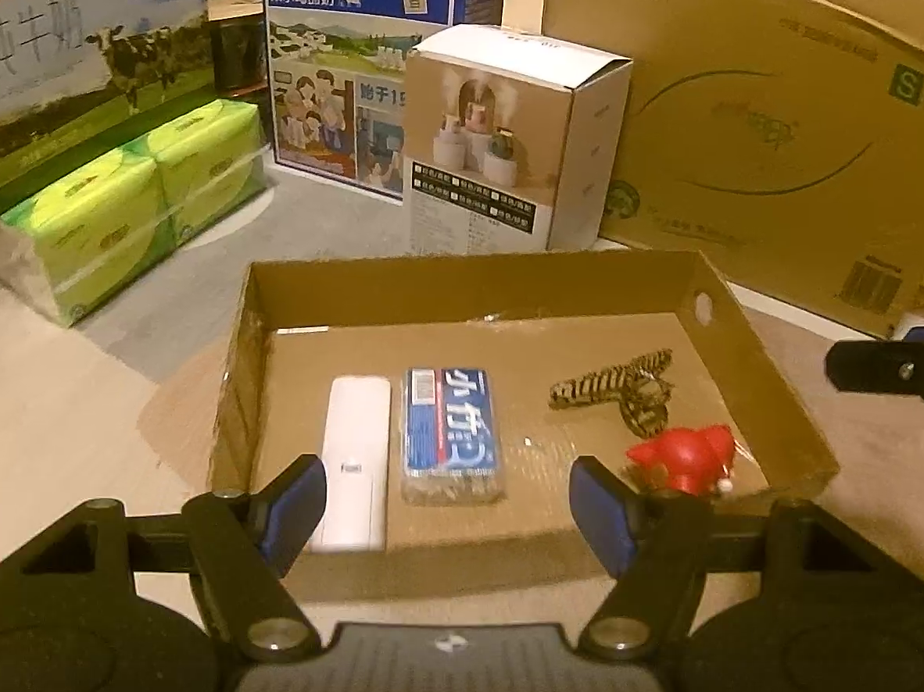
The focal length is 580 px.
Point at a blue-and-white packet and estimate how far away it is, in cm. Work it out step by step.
Location: (454, 428)
Edge pixels: (403, 436), (495, 434)
Apparent size = √((495 - 403)² + (436 - 434)²) = 92 px
True size ≈ 5.1 cm
Depth = focal length × true size / apparent size = 580 × 5.1 / 92 = 32.2 cm
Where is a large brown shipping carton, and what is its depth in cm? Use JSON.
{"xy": [794, 119], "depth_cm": 39.0}
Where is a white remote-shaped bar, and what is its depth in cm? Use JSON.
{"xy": [352, 455], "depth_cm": 32.4}
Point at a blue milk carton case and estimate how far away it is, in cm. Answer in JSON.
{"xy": [380, 41], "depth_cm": 47.3}
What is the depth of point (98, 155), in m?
0.432
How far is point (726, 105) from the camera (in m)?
0.414
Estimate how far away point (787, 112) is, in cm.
39.0
